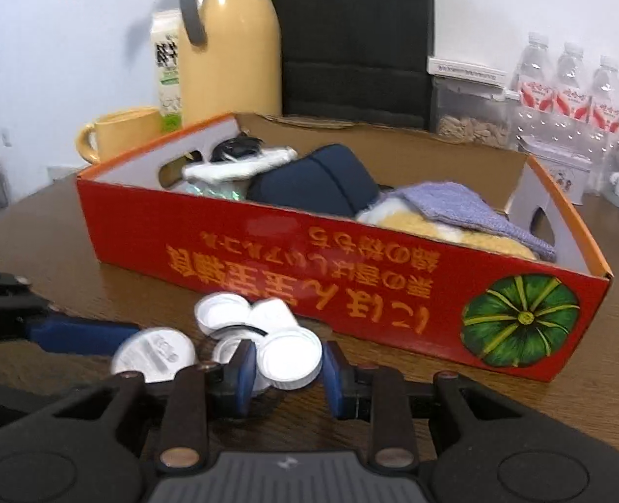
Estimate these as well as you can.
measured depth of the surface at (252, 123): 39.2 cm.
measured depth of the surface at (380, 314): 17.7 cm.
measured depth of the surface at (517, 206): 30.7 cm.
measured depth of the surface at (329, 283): 17.8 cm.
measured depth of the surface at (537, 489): 4.0 cm.
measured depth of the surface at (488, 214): 19.4 cm.
